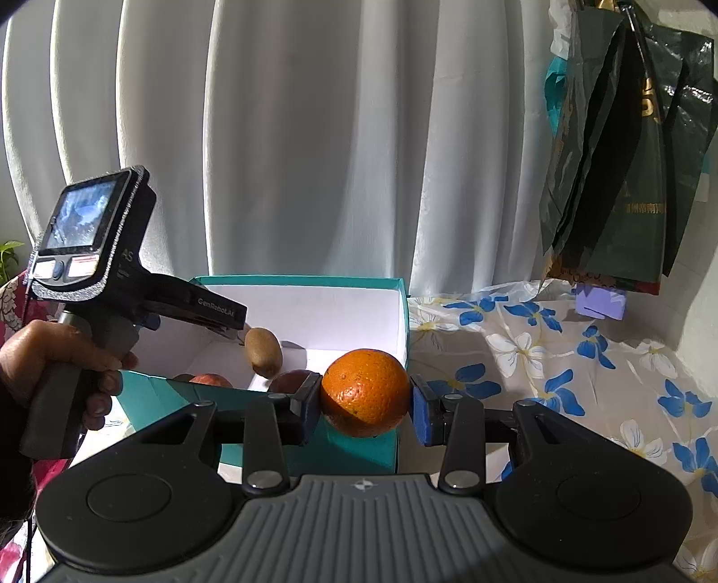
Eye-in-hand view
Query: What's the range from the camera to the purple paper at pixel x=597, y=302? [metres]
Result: 0.383 metres
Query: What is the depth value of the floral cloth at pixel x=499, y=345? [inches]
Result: 17.6 inches
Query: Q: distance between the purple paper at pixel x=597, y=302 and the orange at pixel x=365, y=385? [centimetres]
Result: 42.0 centimetres
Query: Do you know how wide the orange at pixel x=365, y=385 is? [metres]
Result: 0.033 metres
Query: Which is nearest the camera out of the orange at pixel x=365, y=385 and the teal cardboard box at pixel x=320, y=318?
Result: the orange
